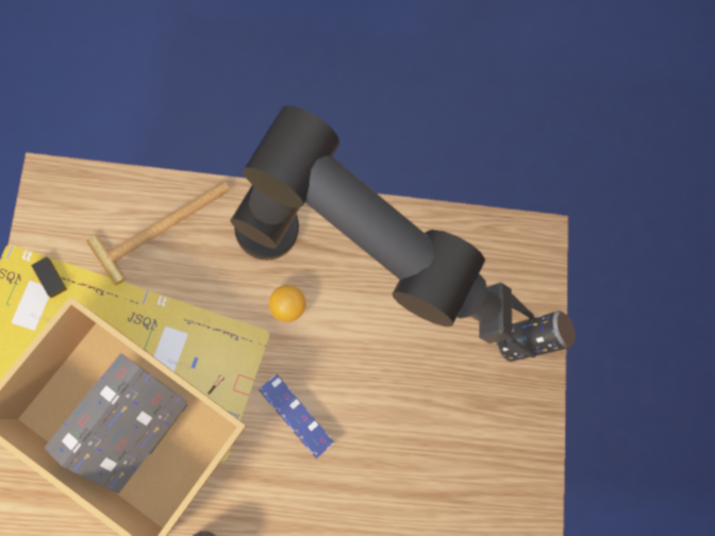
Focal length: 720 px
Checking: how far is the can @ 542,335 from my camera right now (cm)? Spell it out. One hundred twenty-three centimetres
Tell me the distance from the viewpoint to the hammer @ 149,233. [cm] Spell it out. One hundred forty-seven centimetres
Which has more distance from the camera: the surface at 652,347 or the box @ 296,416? The surface at 652,347
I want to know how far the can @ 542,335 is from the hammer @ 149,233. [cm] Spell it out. Eighty centimetres
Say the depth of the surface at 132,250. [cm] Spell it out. One hundred forty-seven centimetres
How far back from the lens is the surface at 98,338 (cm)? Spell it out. One hundred forty-four centimetres
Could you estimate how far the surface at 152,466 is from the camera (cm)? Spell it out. One hundred forty centimetres
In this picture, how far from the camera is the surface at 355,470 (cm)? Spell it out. One hundred forty-six centimetres
